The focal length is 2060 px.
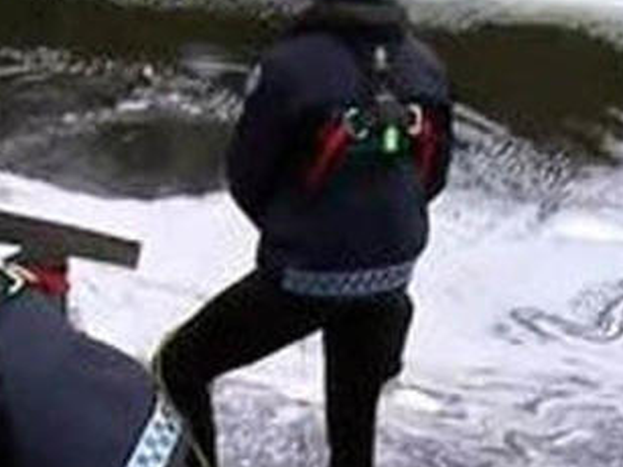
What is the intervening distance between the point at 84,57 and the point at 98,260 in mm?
5004

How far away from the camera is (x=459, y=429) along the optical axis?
6196 mm

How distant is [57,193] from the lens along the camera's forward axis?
25.7 ft

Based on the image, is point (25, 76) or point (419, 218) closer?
point (419, 218)

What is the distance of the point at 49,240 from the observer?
15.1 feet

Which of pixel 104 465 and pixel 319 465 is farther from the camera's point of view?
pixel 319 465

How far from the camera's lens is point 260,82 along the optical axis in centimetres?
432

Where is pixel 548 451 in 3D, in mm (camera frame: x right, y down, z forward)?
(695, 641, 6094)

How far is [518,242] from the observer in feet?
25.1

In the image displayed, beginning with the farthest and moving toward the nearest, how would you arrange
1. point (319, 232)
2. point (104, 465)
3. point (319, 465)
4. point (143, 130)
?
point (143, 130), point (319, 465), point (319, 232), point (104, 465)

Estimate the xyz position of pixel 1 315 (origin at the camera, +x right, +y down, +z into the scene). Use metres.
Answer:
(-0.43, 0.11, 2.81)

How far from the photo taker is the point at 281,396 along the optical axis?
20.7 ft

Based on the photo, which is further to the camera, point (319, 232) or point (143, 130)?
point (143, 130)

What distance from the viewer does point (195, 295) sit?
22.7 ft

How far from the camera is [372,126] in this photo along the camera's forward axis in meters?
4.30

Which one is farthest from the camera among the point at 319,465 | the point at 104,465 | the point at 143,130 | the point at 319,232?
the point at 143,130

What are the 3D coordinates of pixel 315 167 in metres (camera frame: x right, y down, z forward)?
(0.01, -0.14, 4.33)

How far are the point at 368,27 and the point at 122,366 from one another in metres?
1.51

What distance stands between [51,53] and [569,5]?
2.80 metres

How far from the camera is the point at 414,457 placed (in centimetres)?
599

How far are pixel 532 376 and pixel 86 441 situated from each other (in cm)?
382

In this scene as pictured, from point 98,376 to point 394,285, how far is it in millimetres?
1622

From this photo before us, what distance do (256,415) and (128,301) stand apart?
0.85m
